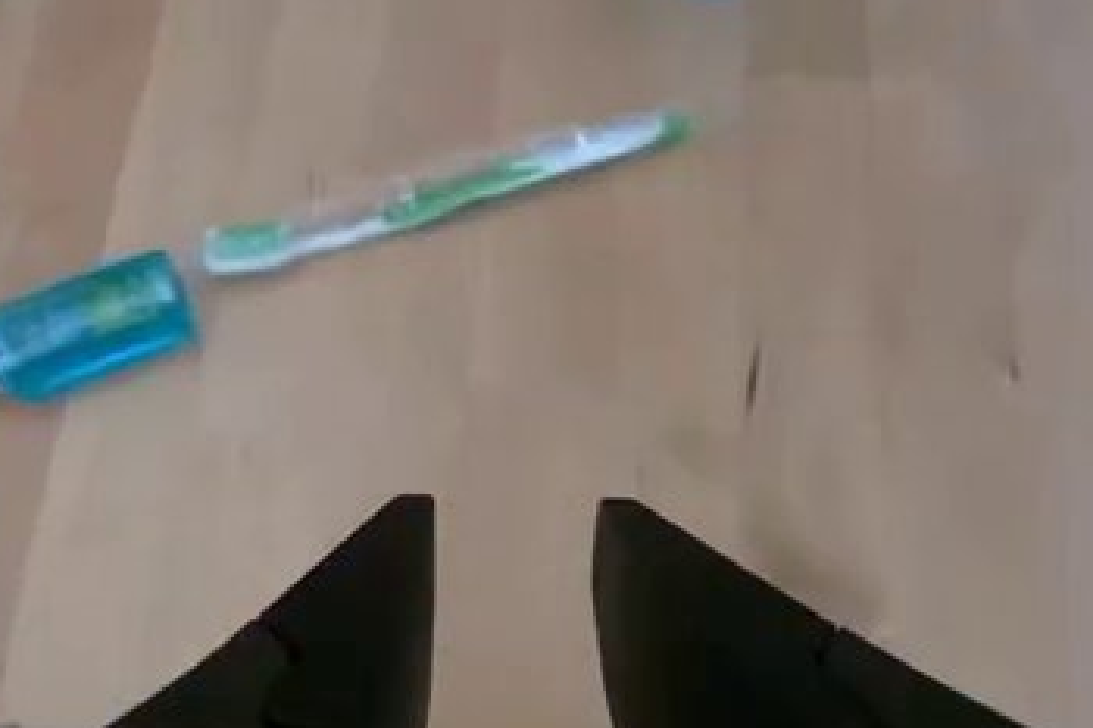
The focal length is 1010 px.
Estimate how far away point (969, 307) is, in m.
0.35
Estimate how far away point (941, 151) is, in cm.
37.3
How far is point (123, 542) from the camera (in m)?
0.34
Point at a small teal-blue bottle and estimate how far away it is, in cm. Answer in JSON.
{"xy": [104, 320], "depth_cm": 34.7}
